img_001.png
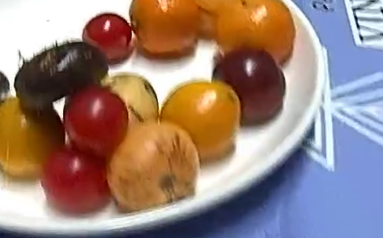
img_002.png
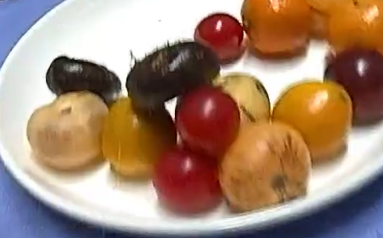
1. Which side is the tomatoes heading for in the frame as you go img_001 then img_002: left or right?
right
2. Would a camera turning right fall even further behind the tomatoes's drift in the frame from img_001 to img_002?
no
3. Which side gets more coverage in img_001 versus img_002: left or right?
right
